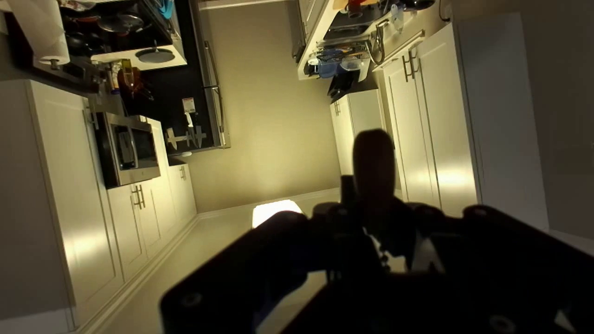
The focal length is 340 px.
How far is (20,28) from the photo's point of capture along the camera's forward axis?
1580mm

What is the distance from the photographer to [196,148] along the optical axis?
3110mm

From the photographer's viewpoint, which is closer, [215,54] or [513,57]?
[513,57]

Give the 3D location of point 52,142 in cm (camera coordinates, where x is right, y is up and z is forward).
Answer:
(-99.5, 10.3, 137.5)

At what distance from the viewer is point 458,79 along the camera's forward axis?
5.561ft

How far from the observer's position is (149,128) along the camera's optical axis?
2536mm

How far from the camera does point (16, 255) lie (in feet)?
4.215

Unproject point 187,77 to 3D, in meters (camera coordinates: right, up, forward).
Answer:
(-1.017, 0.823, 3.092)

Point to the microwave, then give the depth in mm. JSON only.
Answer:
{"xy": [135, 148], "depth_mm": 2139}

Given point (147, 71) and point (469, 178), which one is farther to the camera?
point (147, 71)

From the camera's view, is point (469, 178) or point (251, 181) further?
point (251, 181)

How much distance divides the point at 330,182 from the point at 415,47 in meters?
2.319

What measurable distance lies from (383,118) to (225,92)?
179.3 centimetres

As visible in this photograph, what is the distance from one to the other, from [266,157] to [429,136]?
2214mm

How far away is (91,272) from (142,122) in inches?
47.61

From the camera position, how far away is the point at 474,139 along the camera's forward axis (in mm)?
1695

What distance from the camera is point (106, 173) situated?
176.2cm

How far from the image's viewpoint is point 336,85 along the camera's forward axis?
3.987m

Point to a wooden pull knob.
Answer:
(374,163)
